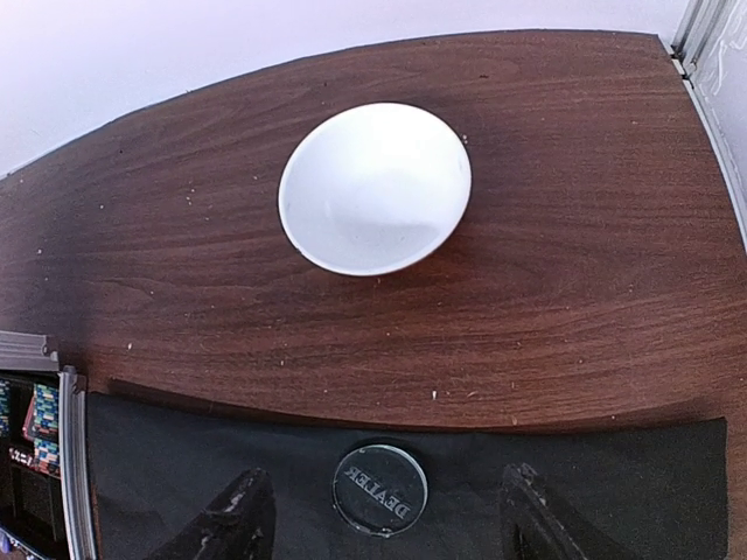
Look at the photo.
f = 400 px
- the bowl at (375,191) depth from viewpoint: 0.266 m
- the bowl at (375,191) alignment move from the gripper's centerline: 0.005 m to the left; 0.035 m up
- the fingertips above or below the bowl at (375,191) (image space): below
